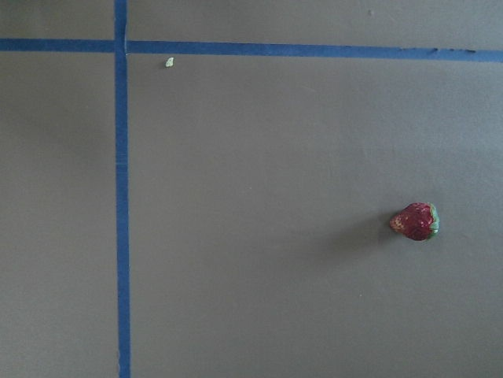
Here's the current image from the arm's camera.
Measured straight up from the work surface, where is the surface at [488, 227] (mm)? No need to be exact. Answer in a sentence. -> Its height is 0 mm.
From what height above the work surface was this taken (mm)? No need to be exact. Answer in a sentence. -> It's 307 mm up.
